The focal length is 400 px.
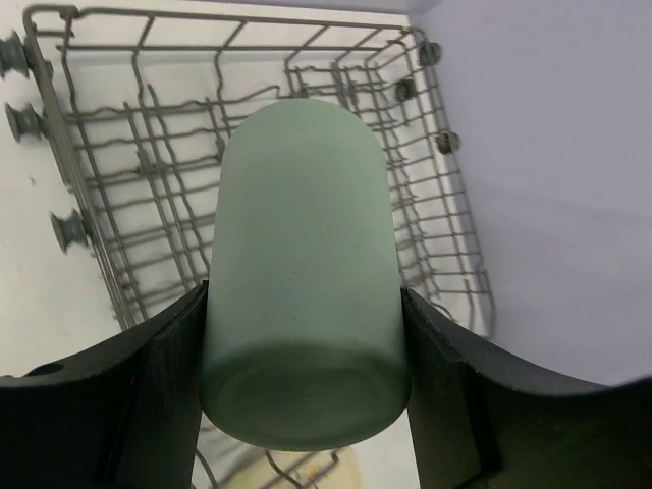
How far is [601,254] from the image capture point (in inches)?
22.79

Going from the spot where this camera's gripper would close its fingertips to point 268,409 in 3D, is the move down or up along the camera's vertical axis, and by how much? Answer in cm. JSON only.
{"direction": "down", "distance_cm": 2.8}

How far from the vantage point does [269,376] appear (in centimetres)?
10.3

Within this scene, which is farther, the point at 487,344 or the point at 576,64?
the point at 576,64

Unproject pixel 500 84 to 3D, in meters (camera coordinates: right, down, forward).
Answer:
(0.272, -0.251, 0.610)

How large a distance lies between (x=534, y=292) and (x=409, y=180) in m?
0.300

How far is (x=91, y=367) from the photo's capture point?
0.076 meters

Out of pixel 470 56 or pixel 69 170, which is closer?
pixel 69 170

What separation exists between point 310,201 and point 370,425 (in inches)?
2.72

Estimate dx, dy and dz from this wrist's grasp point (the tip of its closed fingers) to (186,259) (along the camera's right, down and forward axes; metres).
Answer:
(-0.133, -0.006, 0.253)

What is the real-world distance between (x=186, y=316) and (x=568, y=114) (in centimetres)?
61.9

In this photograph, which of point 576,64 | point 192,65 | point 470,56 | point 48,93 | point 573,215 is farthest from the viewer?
point 470,56

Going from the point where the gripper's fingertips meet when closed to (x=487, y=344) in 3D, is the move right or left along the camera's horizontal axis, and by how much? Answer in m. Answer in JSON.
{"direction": "right", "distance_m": 0.044}

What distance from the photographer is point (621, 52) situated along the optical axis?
1.606 feet

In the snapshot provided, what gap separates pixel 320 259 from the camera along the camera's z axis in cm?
10.9

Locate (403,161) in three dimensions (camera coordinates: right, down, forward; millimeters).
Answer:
(120, -130, 602)

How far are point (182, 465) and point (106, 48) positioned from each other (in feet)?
1.277

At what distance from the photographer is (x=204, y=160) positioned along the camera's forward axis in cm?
42.0

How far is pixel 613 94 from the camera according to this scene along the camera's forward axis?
0.509 m

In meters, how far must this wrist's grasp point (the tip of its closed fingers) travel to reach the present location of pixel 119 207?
0.290

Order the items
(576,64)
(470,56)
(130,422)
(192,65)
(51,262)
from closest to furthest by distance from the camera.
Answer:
(130,422)
(51,262)
(192,65)
(576,64)
(470,56)

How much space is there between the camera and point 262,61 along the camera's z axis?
1.538ft

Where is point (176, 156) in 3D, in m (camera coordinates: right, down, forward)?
(-0.150, -0.092, 0.403)

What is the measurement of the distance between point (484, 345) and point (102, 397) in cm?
7.8

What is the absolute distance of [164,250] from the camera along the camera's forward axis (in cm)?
39.1

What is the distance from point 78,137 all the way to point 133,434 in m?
0.355
